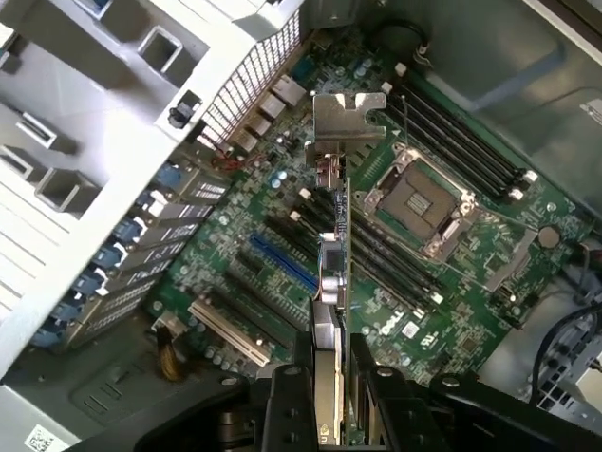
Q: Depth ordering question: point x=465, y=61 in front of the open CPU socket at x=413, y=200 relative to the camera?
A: Yes.
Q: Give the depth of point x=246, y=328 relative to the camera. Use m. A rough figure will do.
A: About 0.34 m.
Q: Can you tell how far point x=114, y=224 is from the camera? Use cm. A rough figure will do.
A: About 19 cm.
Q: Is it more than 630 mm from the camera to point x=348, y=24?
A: No.
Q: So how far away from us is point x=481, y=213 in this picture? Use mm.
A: About 333 mm.
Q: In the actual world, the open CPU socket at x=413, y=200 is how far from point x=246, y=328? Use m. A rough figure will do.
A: About 0.19 m.
